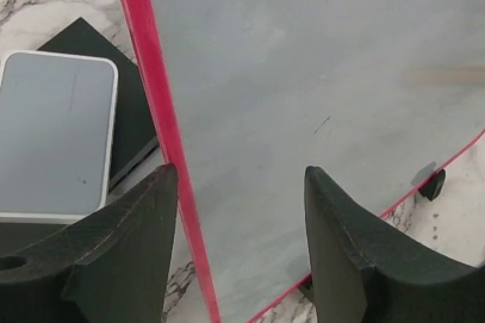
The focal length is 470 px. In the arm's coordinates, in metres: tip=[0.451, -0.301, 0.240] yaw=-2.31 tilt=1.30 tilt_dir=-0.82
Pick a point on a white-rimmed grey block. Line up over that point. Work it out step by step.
White-rimmed grey block: pixel (50, 132)
Where the gripper would land: (222, 198)
Gap right in the picture ≈ -0.084 m
Gap up in the picture ≈ 0.060 m
Picture right, in the arm's axes = (cos(yaw), sin(yaw)) = (cos(-2.31), sin(-2.31)) = (-0.674, -0.739)
Picture up, in the arm's axes = (-sin(yaw), cos(yaw)) = (0.739, -0.674)
Move = gap right × picture right + gap up × picture up = -0.084 × (-0.674, -0.739) + 0.060 × (0.739, -0.674) = (0.101, 0.022) m
New position = tip + move = (0.451, -0.301) + (0.101, 0.022) = (0.552, -0.279) m
Length of the move = √(0.101² + 0.022²) = 0.103 m
Lined up before the move (within 0.02 m)? 0.103 ≥ 0.02, so no
